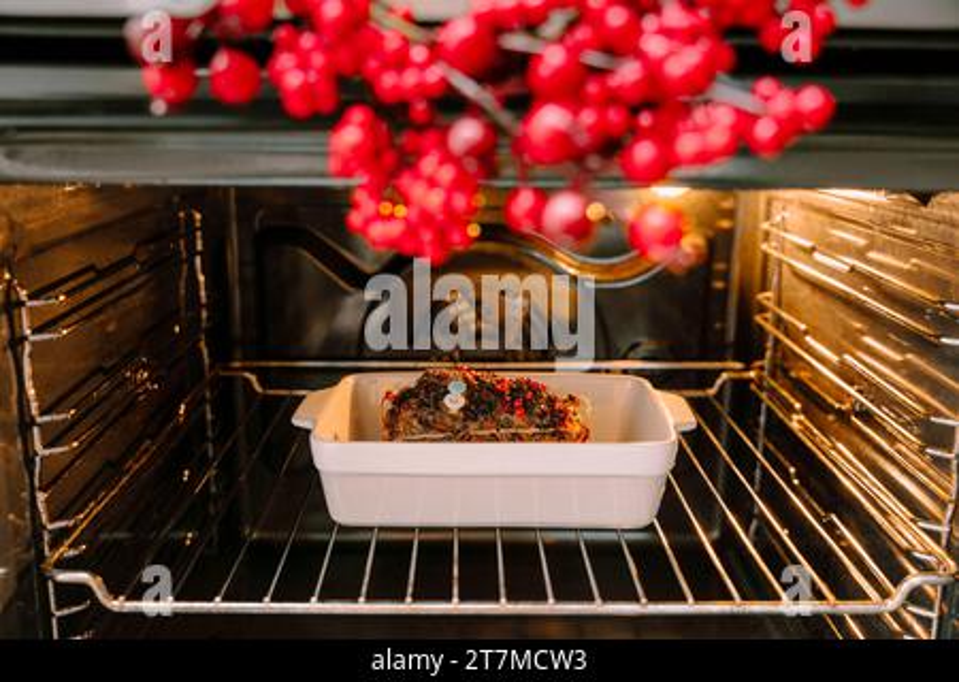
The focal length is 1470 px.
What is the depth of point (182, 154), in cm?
73.2
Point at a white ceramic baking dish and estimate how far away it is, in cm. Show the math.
Position in the image: (497, 467)
Edge pixels: (314, 459), (672, 459)
Apparent size = 672 - 314 = 358 px
Real size: about 23.4 cm
Distance = focal length * real size / apparent size = 1470 * 23.4 / 358 = 96.1 cm
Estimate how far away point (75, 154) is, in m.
0.73
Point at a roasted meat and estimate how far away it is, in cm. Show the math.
Position in the image: (480, 410)
Edge pixels: (384, 406), (582, 414)
Apparent size = sqrt((582 - 384)^2 + (414 - 406)^2) = 198 px
Real size: about 14.1 cm
Distance = focal length * real size / apparent size = 1470 * 14.1 / 198 = 104.7 cm
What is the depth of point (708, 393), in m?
1.17
